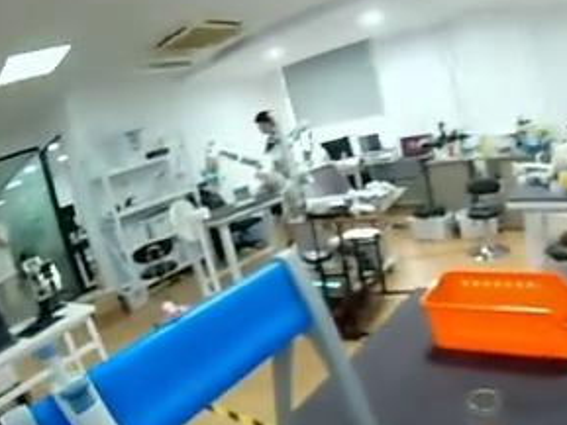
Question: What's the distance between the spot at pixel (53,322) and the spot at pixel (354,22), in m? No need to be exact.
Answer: About 4.59 meters, straight-line.

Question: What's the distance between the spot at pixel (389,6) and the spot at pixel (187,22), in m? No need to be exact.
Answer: About 2.16 meters, straight-line.

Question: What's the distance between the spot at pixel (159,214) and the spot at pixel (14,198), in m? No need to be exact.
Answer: About 2.17 meters, straight-line.

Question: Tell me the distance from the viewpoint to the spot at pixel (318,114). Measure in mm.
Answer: The camera is 6464 millimeters from the spot at pixel (318,114).

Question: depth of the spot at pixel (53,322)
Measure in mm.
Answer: 1543 millimeters or so.

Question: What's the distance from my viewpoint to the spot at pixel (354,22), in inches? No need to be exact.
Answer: I'd say 185 inches.

